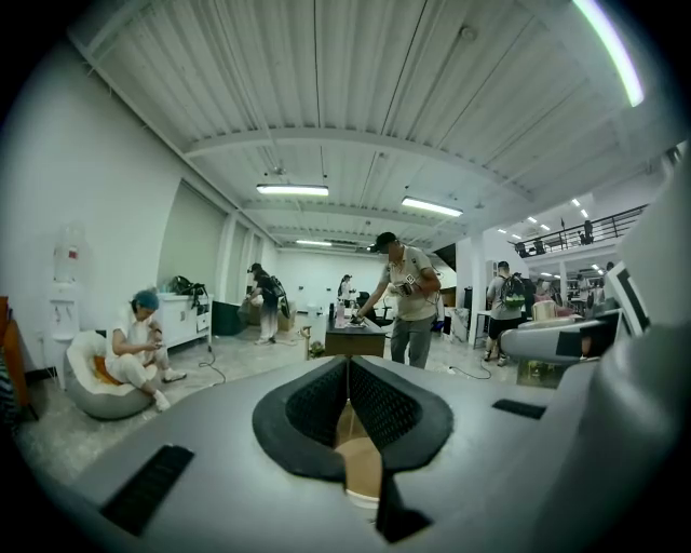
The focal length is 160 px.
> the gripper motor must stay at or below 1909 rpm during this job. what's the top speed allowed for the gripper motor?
the gripper motor can go up to 1909 rpm.
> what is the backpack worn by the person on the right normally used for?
it's used for carrying belongings on your back.
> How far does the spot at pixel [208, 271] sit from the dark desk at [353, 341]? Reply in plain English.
The straight-line distance between the dark desk at [353, 341] and the spot at pixel [208, 271] is 324 centimeters.
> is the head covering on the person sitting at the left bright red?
no, it's blue
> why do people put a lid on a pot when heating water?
the lid keeps heat in so the water boils faster.
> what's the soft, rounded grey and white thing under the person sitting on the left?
a beanbag chair
